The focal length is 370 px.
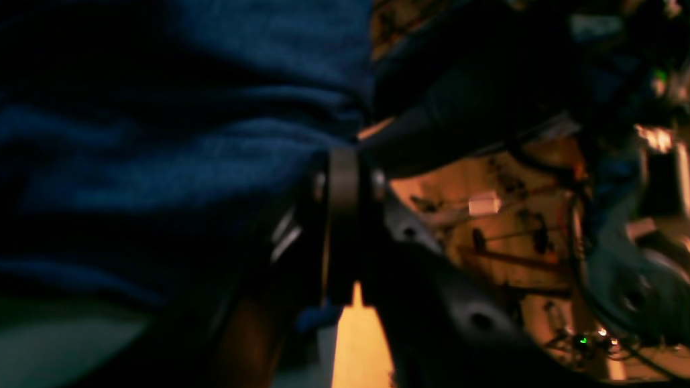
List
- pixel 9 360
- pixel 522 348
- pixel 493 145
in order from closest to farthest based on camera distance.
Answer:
pixel 522 348 → pixel 9 360 → pixel 493 145

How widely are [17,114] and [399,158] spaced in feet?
2.315

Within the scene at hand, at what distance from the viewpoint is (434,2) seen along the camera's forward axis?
27.09 inches

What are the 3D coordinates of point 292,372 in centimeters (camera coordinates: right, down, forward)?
(-2.9, 9.7, 19.3)

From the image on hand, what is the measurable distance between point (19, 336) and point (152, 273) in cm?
4.4

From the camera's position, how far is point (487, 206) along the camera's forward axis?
197.9 centimetres

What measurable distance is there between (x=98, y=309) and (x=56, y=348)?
0.017 meters

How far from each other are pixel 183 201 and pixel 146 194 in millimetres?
13

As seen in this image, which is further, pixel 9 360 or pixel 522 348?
pixel 9 360

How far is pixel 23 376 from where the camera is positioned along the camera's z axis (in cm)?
11.1

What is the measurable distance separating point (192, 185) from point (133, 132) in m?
0.029

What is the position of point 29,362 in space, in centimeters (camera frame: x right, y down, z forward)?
(-10.2, 5.4, 11.3)

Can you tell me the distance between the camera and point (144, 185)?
0.446 ft

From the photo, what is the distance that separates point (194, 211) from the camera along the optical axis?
14.2 cm

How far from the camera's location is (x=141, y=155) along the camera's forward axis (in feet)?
0.454

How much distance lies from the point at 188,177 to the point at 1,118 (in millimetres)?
58

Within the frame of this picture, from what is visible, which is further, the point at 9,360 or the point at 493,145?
the point at 493,145

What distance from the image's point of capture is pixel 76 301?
12.8 cm

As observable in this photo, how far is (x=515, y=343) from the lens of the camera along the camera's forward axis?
56mm

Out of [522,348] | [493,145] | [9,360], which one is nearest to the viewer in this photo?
[522,348]

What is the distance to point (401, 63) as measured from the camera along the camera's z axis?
2.616ft

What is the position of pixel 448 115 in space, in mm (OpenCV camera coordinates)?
(193, -147, 693)

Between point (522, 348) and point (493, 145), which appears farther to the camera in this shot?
point (493, 145)
